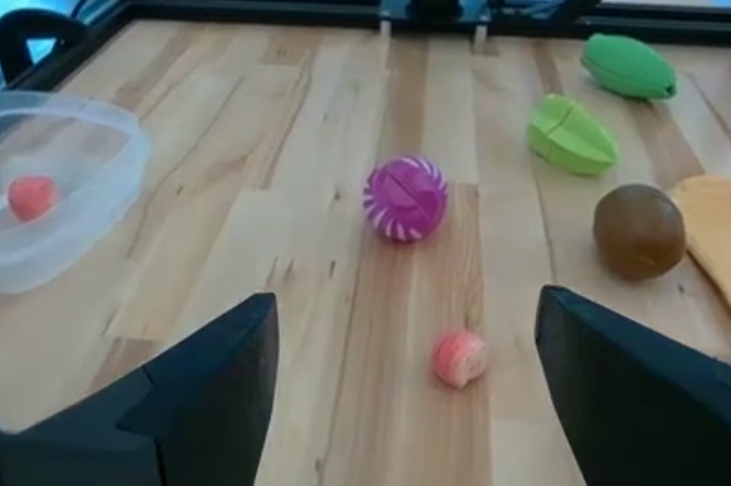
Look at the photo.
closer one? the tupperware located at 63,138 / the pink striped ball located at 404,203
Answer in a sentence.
The closer one is the pink striped ball.
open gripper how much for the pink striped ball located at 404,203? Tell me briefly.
Around 53 mm across.
